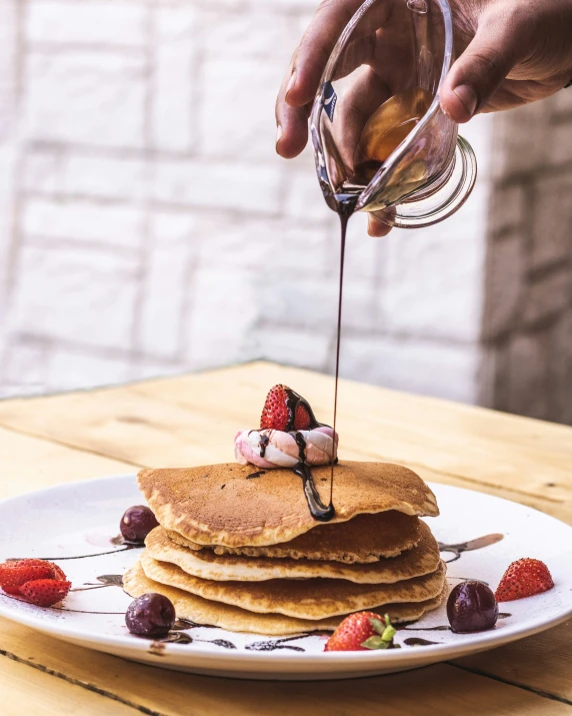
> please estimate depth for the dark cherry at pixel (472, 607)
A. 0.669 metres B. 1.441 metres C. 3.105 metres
A. 0.669 metres
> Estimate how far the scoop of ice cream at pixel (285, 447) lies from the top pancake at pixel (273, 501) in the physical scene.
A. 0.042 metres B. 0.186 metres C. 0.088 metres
A. 0.042 metres
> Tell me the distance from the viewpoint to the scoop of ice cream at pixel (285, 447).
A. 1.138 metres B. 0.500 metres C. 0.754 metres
C. 0.754 metres
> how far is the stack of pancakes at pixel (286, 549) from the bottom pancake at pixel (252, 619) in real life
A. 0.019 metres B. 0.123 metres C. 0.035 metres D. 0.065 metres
C. 0.035 metres
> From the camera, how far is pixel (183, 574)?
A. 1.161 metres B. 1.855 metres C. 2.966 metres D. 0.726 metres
D. 0.726 metres
